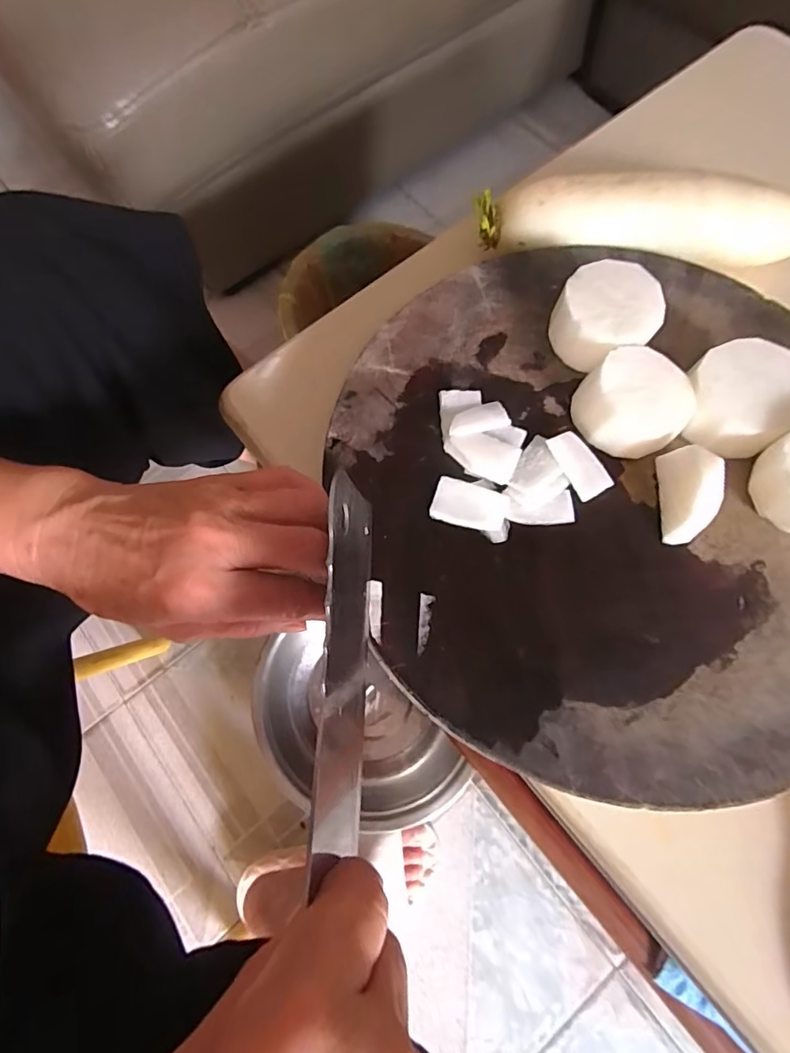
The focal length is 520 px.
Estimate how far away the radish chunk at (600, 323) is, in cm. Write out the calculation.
Edge pixels: (550, 316), (665, 315)
Actual size ≈ 6.4 cm
Apparent size = √((665 - 550)² + (316 - 315)²) = 115 px
Depth = focal length · actual size / apparent size = 520 · 6.4 / 115 = 28.9 cm
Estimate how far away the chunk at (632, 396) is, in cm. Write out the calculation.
Edge pixels: (673, 362), (593, 447)
Actual size ≈ 6.1 cm
Apparent size = √((673 - 593)² + (447 - 362)²) = 117 px
Depth = focal length · actual size / apparent size = 520 · 6.1 / 117 = 27.1 cm
